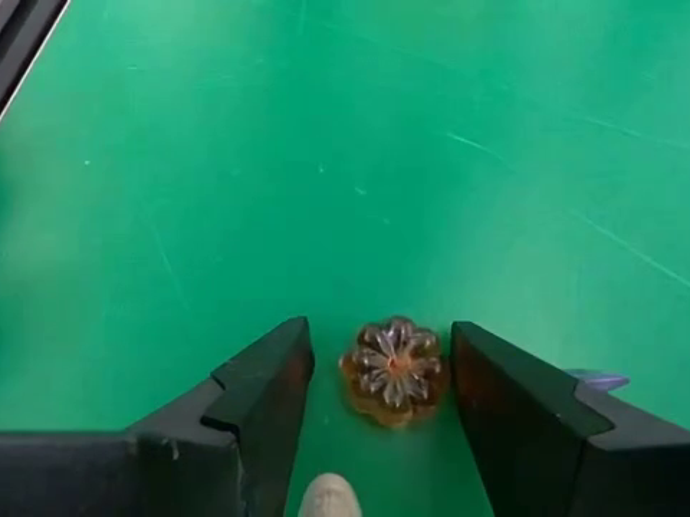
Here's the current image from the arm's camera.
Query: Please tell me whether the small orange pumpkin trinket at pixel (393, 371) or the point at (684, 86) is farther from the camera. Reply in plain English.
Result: Comparing how far the small orange pumpkin trinket at pixel (393, 371) and the point at (684, 86) are from the camera, the farther is the point at (684, 86).
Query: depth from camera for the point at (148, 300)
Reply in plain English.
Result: The distance between the lens and the point at (148, 300) is 10.6 cm.
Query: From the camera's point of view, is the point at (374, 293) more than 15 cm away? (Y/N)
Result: N.
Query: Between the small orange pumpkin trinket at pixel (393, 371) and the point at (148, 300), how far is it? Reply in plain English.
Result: The distance of the point at (148, 300) from the small orange pumpkin trinket at pixel (393, 371) is about 5.7 cm.
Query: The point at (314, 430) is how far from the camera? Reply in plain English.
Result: The distance between the lens and the point at (314, 430) is 9.6 cm.
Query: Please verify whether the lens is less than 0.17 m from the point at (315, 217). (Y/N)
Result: Y.
